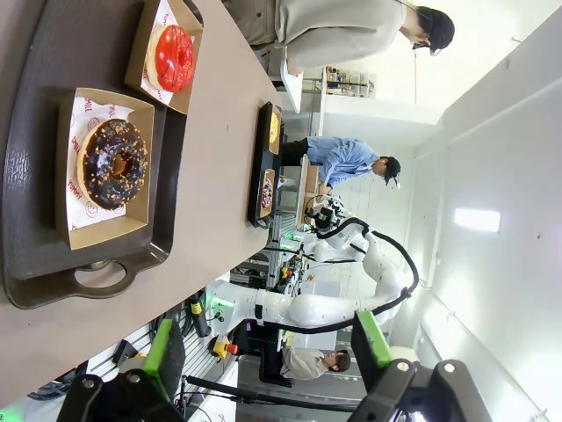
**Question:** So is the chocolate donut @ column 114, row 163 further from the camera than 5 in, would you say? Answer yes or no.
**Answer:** yes

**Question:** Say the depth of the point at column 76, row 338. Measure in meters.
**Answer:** about 0.293 m

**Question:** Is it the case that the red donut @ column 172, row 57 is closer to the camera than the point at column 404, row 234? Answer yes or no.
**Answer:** yes

